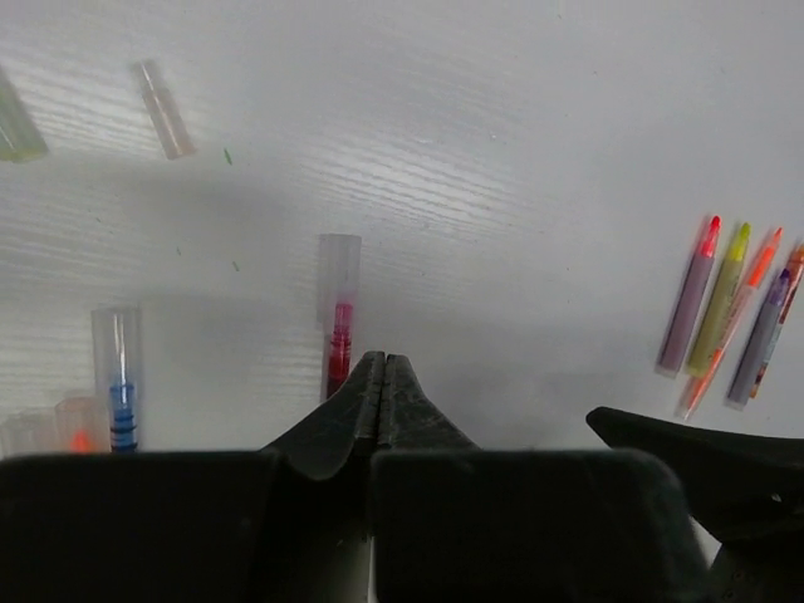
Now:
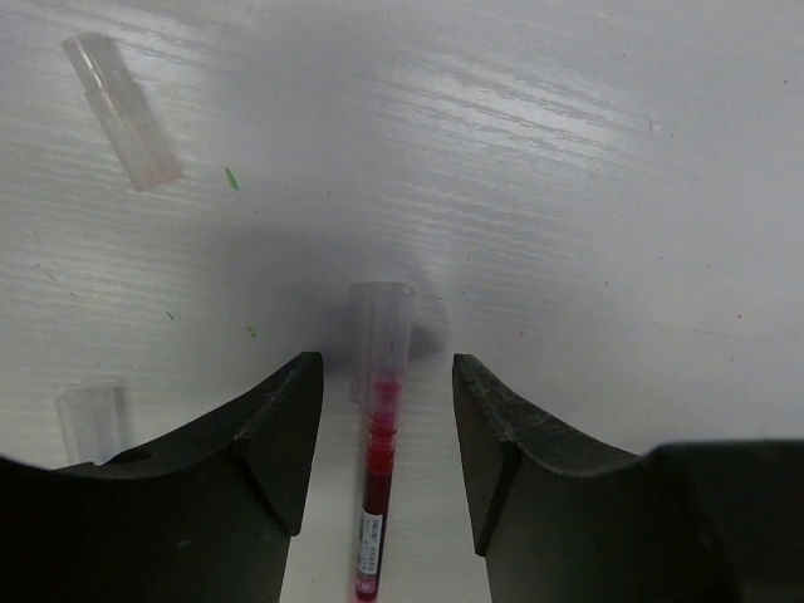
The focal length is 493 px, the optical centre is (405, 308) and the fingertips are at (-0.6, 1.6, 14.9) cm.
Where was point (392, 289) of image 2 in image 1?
[344, 236]
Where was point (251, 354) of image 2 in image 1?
[235, 283]
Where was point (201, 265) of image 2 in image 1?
[204, 215]
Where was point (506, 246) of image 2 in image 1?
[411, 209]
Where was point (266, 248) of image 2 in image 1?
[249, 203]
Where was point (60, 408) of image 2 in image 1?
[94, 318]
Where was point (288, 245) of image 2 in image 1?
[264, 202]
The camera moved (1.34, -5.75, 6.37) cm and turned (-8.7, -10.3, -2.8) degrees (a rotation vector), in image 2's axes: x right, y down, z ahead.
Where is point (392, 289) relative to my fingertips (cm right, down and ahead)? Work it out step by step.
Same point in image 1: (344, 236)
Lens distortion: small
With the camera's turn undone = (344, 236) rotated by (8.7, 10.3, 2.8) degrees = (438, 157)
Disparity in y = 157 - 289 = -132 px
Pixels from centre = 157 - 308 = -151 px
Depth = (focal length × move down - pixels from centre × move ahead) / disparity = (493 × (-5.75) - (-151) × 6.37) / (-132) = (-2834.75 - (-961.87)) / (-132) = -1872.88 / (-132) = 14.2 cm
Right of the camera = (x - centre x) × depth / focal length = (392 - 405) × 14.2 / 493 = -0.4 cm
Down from the camera = (y - centre y) × depth / focal length = (289 - 308) × 14.2 / 493 = -0.5 cm
Offset = (right, down, depth) - fingertips = (-0.4, -0.5, 14.2) - (-0.6, 1.6, 14.9) = (0.2, -2.1, -0.7) cm
Between the fingers? no
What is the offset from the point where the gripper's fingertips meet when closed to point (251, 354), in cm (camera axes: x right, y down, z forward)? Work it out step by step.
Same point in image 1: (235, 283)
Lens distortion: small
With the camera's turn undone = (235, 283) rotated by (8.7, 10.3, 2.8) degrees = (330, 203)
Disparity in y = 203 - 354 = -151 px
Pixels from centre = 203 - 308 = -105 px
Depth = (focal length × move down - pixels from centre × move ahead) / disparity = (493 × (-5.75) - (-105) × 6.37) / (-151) = (-2834.75 - (-668.85)) / (-151) = -2165.9 / (-151) = 14.3 cm
Right of the camera = (x - centre x) × depth / focal length = (251 - 405) × 14.3 / 493 = -4.5 cm
Down from the camera = (y - centre y) × depth / focal length = (354 - 308) × 14.3 / 493 = 1.3 cm
Offset = (right, down, depth) - fingertips = (-4.5, 1.3, 14.3) - (-0.6, 1.6, 14.9) = (-3.9, -0.3, -0.6) cm
Between the fingers? maybe
